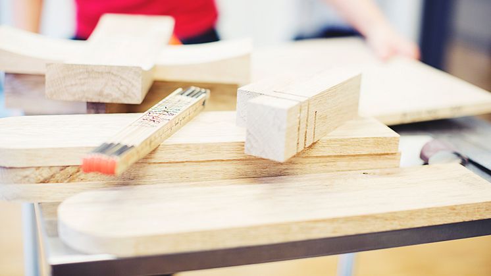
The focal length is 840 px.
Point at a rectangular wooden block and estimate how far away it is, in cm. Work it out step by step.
Pixel: (112, 61)
Endpoints: (51, 98), (173, 23)
Size in the image = √((173 − 51)² + (98 − 23)²) = 143 px
True size ≈ 19.0 cm
Distance from the camera = focal length × true size / size in the image = 840 × 19.0 / 143 = 111.6 cm
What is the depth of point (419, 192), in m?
1.000
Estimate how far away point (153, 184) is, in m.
0.998
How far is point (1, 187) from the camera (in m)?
0.964
